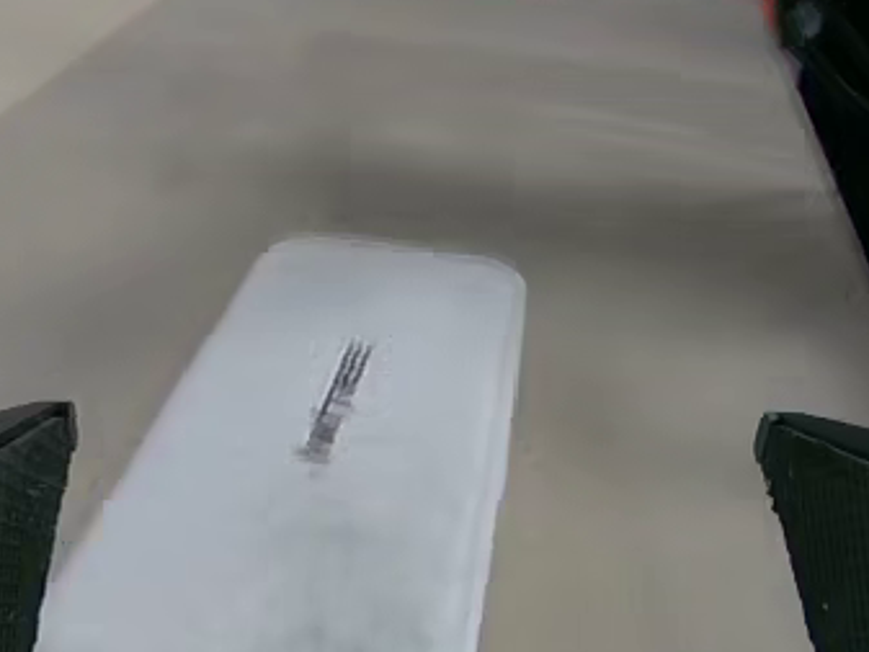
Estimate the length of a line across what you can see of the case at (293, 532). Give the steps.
Real size ≈ 8.5 cm
Edge pixels: (107, 501), (491, 565)
Apparent size = sqrt((491 - 107)^2 + (565 - 501)^2) = 389 px
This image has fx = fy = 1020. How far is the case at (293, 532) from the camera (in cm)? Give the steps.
Distance from the camera = focal length * real size / apparent size = 1020 * 8.5 / 389 = 22.3 cm
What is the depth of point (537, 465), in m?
0.29
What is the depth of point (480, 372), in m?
0.27
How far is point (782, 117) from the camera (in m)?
0.51
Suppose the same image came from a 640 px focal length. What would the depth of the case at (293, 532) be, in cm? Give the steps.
Distance from the camera = focal length * real size / apparent size = 640 * 8.5 / 389 = 14.0 cm
